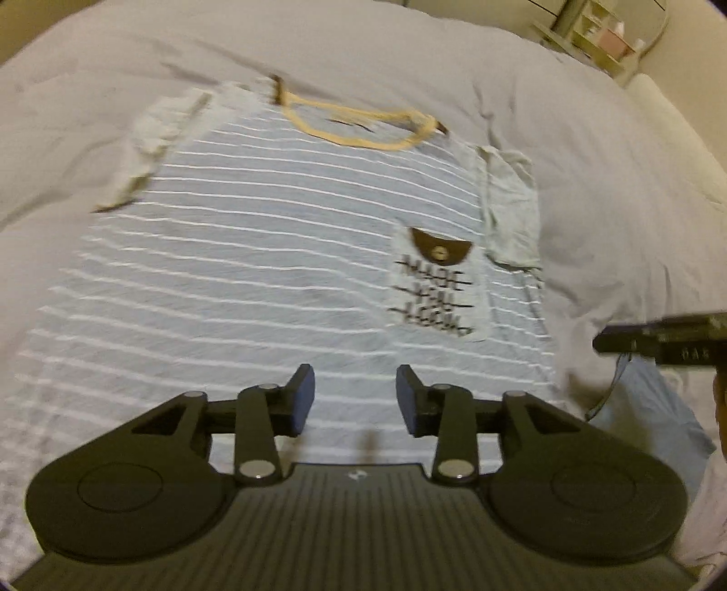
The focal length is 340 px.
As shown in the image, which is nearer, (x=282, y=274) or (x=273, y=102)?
(x=282, y=274)

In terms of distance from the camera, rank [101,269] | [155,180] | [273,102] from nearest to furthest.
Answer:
[101,269]
[155,180]
[273,102]

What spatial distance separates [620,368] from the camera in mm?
295

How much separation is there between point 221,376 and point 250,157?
8.72 inches

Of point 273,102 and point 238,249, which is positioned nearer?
point 238,249

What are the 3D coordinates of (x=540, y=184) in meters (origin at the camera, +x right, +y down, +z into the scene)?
(0.229, -0.143, 0.370)

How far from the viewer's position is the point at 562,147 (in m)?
0.393

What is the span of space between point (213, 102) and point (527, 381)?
45.3cm

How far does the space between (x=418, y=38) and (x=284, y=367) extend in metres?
0.710

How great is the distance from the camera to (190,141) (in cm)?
30.1

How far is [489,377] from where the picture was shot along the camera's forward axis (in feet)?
0.833

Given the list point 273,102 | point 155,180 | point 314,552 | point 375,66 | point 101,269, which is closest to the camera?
point 314,552

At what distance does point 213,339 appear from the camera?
21.4 cm

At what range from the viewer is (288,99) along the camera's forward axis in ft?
1.204

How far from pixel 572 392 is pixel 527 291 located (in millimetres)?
110

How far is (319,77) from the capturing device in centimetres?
40.4

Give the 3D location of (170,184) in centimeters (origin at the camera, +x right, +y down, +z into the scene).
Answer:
(-18.1, -10.7, 27.2)

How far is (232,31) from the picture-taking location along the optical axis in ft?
1.373

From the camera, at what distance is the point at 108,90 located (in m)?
0.312

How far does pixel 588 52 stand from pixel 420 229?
1.808 metres

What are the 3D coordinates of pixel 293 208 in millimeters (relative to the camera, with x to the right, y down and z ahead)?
(-59, -79, 290)

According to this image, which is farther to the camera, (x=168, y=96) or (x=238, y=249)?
(x=168, y=96)
